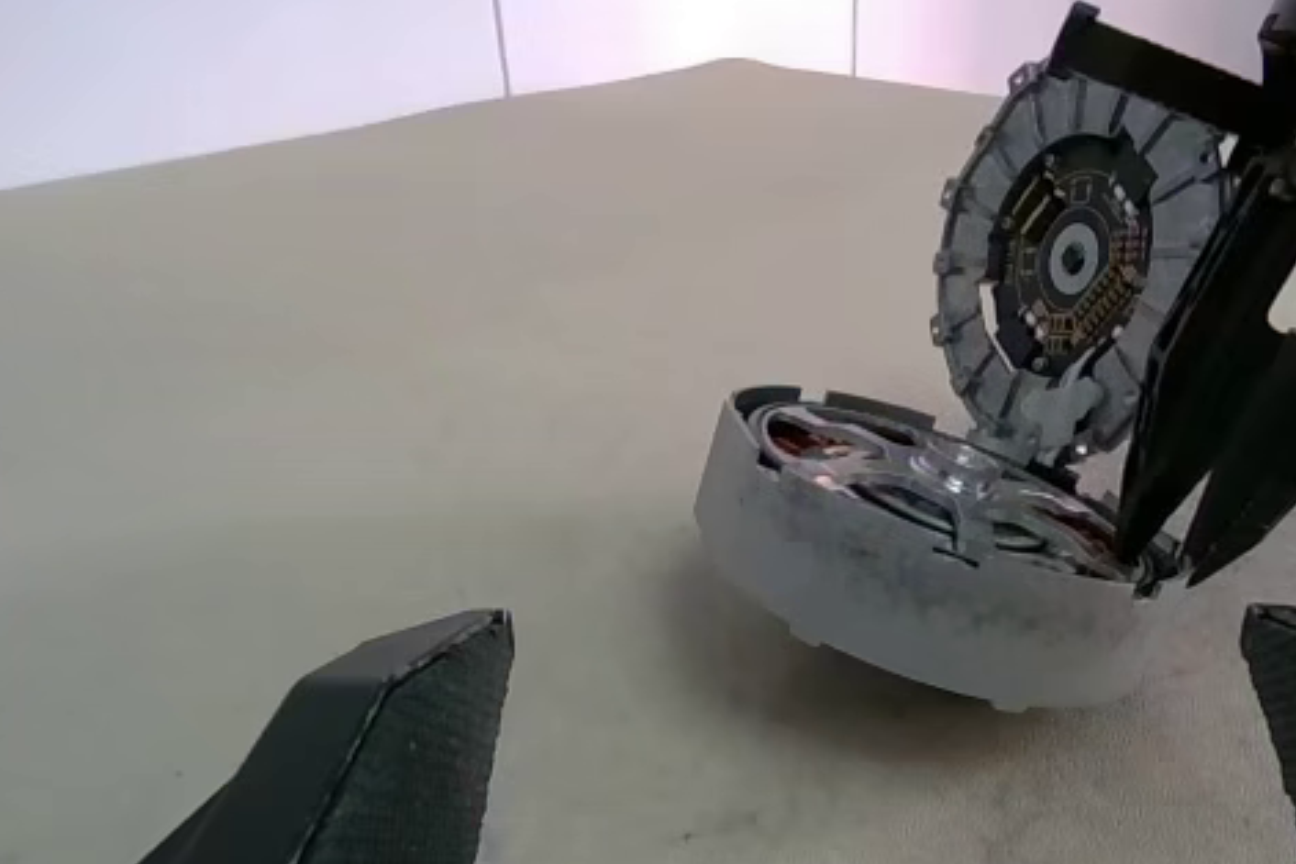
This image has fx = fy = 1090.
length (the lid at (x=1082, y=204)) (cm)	7.6
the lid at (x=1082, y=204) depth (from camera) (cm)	20.9
